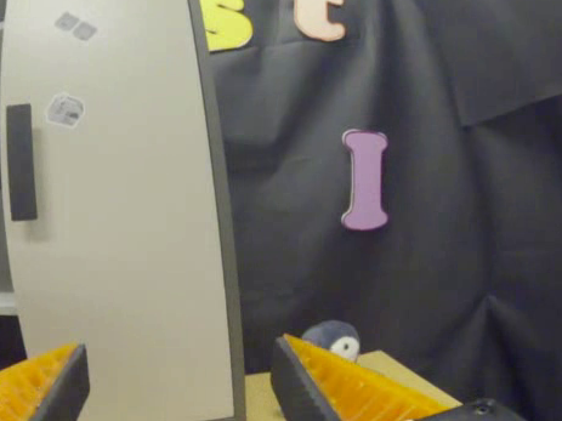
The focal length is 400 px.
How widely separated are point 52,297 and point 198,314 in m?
0.174

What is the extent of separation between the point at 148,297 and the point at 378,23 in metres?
1.085

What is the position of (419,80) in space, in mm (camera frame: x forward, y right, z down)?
(1058, 435, -417)

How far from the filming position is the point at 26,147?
14.04 inches

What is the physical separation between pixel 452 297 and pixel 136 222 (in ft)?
3.305

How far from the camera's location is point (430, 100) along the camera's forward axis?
41.68 inches

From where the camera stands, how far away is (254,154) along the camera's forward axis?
98.6cm

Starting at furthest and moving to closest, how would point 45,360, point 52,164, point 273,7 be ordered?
point 273,7 → point 52,164 → point 45,360

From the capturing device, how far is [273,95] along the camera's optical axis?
99.5 centimetres

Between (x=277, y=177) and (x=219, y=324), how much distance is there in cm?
61.5

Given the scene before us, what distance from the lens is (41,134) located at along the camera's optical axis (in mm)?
380

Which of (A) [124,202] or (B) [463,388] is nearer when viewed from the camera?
(A) [124,202]

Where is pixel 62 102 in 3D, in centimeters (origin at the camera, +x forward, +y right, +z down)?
(38.9, -25.1, -14.7)

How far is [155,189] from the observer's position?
422mm

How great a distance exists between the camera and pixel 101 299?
0.400 metres

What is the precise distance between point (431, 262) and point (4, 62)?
3.701 feet

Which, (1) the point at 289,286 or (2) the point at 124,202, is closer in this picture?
(2) the point at 124,202

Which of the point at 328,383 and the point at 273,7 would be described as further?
the point at 273,7

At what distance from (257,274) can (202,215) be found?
23.84 inches

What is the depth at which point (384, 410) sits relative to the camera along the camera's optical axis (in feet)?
0.326

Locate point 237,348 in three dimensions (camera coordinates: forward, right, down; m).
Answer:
(0.457, -0.045, 0.195)

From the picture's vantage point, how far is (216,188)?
445 millimetres

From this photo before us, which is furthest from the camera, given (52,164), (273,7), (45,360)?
(273,7)
